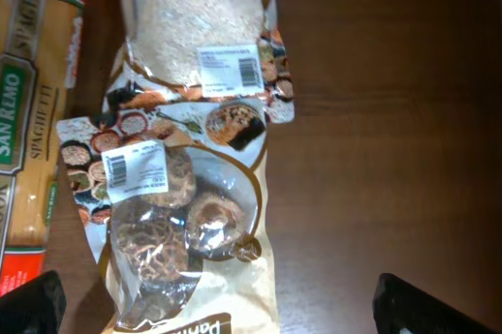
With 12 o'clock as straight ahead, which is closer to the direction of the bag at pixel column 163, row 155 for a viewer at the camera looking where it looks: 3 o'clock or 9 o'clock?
9 o'clock.
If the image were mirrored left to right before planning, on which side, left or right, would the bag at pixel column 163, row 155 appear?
Right.
